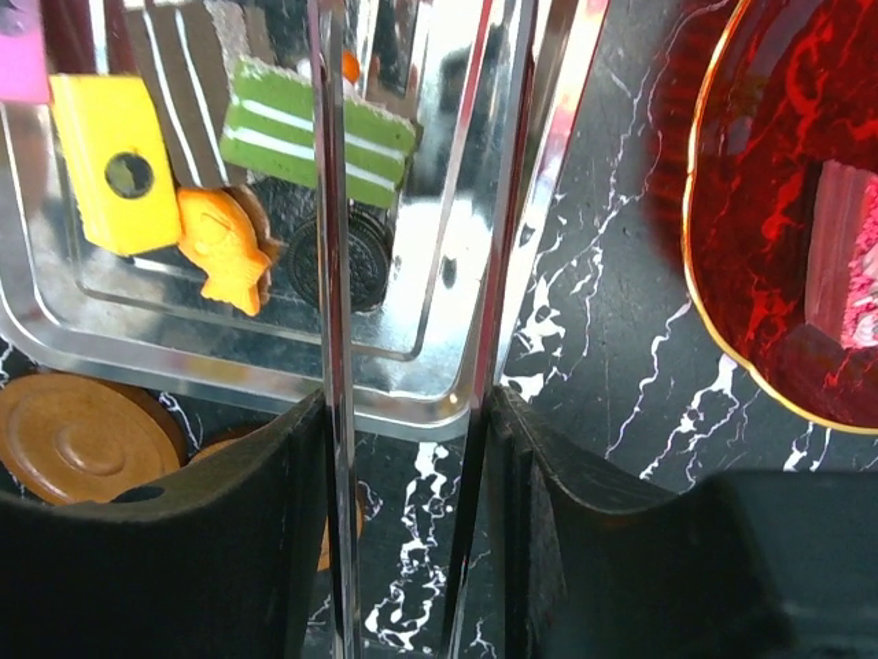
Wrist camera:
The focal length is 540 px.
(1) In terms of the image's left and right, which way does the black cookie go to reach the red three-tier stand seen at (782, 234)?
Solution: Right.
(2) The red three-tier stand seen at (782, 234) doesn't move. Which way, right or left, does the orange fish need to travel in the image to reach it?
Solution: Right.
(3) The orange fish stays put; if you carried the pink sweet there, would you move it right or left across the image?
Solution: Left.
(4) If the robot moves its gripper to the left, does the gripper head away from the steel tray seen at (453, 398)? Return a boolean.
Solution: True
